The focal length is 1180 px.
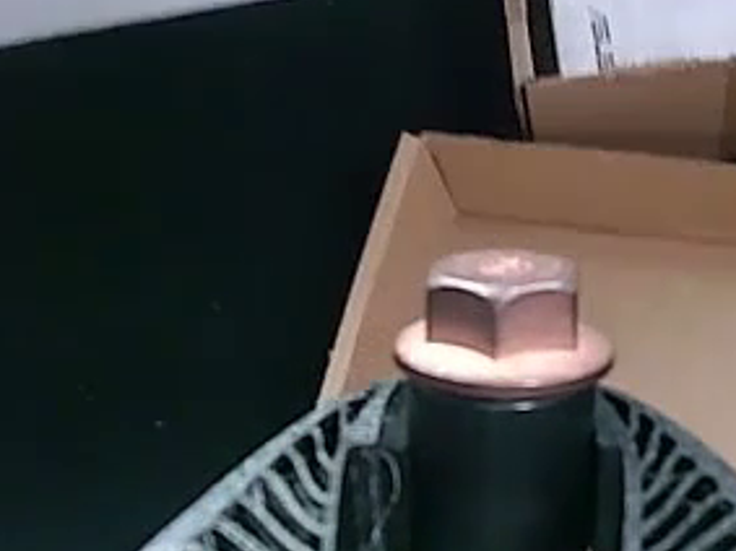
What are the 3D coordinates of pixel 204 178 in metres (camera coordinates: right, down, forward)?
(-0.056, -0.034, 0.418)

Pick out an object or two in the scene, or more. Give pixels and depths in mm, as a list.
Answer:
- sleeved bolt (495,508): 119 mm

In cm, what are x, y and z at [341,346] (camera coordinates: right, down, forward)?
(-0.7, 1.9, 31.9)

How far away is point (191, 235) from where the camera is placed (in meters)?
0.406

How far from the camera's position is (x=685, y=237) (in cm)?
36.0

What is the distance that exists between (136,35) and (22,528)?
7.55 inches

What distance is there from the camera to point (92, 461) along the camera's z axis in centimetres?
37.0

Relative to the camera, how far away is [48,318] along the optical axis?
0.401 meters

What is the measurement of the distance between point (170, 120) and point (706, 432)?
0.728 feet

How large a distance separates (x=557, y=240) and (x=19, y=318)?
17.7 cm

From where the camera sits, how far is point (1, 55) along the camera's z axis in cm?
46.9

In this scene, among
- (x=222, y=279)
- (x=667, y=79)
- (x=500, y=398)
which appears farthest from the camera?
(x=222, y=279)

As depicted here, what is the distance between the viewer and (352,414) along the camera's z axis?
12.5 centimetres

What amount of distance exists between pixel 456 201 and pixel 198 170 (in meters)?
0.098

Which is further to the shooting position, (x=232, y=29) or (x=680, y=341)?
(x=232, y=29)

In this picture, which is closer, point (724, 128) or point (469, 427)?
point (469, 427)

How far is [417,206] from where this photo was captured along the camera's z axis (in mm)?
351

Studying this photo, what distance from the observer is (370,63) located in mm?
431
